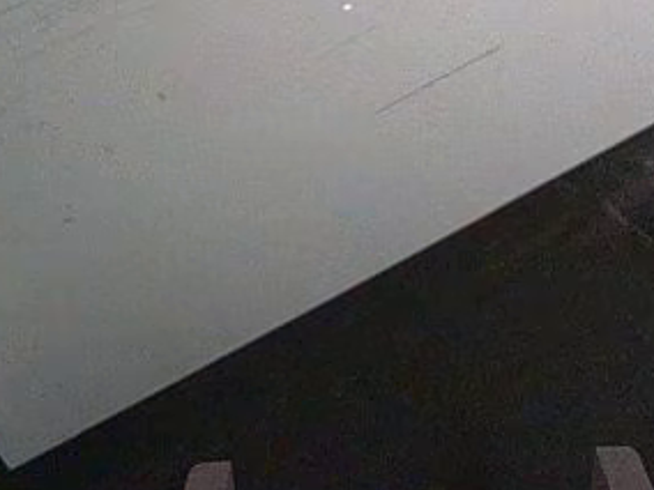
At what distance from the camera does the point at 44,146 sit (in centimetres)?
68.8

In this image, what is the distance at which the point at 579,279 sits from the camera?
1.268 ft

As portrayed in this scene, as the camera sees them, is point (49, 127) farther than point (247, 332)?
No

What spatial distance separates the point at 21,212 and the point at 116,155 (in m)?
0.083

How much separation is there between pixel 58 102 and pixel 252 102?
0.145 meters

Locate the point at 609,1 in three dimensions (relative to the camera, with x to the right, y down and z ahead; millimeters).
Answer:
(249, -214, 768)

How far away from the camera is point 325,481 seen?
35.5cm

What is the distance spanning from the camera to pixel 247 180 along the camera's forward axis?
745 mm

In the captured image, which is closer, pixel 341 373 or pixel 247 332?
pixel 341 373

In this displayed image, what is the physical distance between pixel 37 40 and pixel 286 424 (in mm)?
394

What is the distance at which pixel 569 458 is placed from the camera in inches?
12.50

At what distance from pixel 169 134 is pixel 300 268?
0.550 feet

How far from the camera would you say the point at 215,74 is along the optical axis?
0.699m

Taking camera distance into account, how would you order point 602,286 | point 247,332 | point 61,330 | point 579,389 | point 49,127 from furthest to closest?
point 247,332 > point 61,330 > point 49,127 > point 602,286 > point 579,389

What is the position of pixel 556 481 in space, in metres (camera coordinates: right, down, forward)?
(0.077, 0.079, 0.313)

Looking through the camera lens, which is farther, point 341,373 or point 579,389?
point 341,373

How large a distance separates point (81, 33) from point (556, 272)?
418mm

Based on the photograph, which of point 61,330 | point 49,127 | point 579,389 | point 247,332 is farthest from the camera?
point 247,332

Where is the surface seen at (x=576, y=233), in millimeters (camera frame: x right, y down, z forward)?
(114, -5, 409)

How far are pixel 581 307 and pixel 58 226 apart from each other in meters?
0.466

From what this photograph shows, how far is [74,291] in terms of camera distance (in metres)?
0.744

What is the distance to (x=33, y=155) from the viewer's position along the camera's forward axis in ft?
2.258

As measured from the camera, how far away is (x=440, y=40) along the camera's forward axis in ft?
2.425
